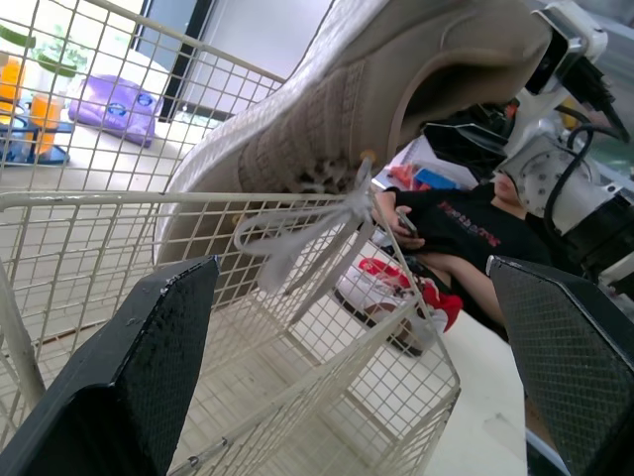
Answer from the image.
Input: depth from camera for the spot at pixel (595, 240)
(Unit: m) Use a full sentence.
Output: The range from the camera to the spot at pixel (595, 240) is 0.301 meters.
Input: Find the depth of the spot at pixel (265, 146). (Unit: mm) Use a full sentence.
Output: The spot at pixel (265, 146) sits 190 millimeters from the camera.
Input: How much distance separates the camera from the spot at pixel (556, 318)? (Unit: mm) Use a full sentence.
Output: The estimated depth of the spot at pixel (556, 318) from the camera is 73 millimeters.
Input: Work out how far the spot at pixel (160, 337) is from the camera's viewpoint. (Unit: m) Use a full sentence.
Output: The spot at pixel (160, 337) has a depth from the camera of 0.067 meters.
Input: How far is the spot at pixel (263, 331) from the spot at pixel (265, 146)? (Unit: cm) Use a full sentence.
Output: As the crow flies, the spot at pixel (263, 331) to the spot at pixel (265, 146) is 24.1 centimeters.
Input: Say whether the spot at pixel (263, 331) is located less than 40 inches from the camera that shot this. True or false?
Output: True
